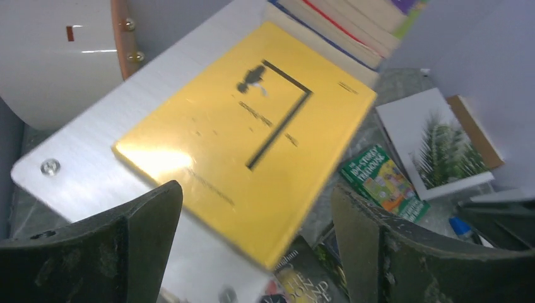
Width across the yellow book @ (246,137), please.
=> 5.8 inches
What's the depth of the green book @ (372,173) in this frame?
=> 25.7 inches
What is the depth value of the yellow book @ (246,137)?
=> 9.1 inches
